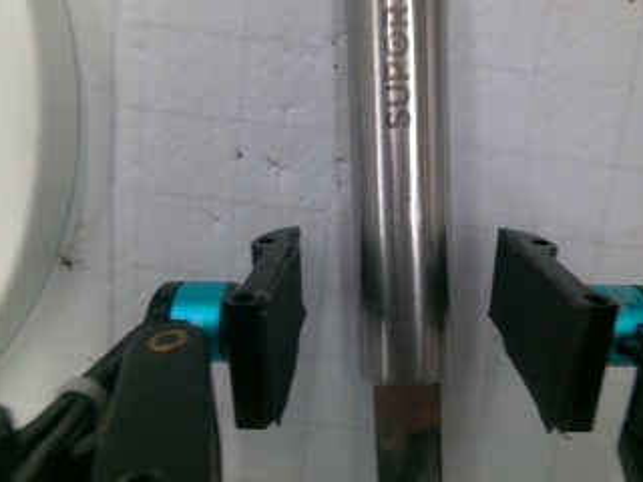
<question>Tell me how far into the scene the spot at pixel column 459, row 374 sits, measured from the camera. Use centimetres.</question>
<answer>11.7 centimetres</answer>
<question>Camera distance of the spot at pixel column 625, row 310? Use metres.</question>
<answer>0.071 metres</answer>
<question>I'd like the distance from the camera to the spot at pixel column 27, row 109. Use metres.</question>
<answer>0.099 metres</answer>
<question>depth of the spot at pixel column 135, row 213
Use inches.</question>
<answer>4.5 inches</answer>
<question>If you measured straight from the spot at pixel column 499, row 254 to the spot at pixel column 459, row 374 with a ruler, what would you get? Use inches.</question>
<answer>1.7 inches</answer>
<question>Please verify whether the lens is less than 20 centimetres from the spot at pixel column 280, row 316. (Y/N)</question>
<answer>Y</answer>
